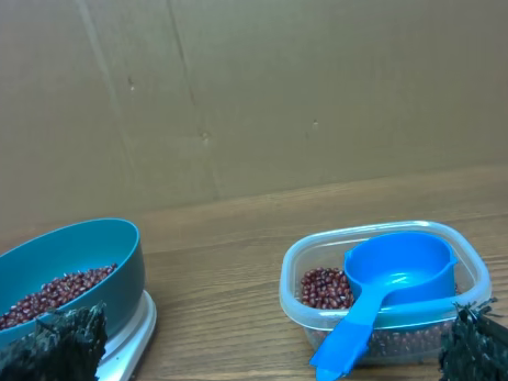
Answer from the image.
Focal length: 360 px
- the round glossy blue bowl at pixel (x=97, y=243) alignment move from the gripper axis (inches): left by 8.2; down by 5.7
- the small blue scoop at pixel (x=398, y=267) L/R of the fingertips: right
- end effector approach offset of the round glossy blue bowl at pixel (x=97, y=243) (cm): 27.0
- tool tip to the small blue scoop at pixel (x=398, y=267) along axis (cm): 20.6
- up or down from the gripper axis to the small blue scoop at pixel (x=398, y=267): down
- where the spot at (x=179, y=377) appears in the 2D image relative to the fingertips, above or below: below
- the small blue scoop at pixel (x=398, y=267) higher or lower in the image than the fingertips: higher
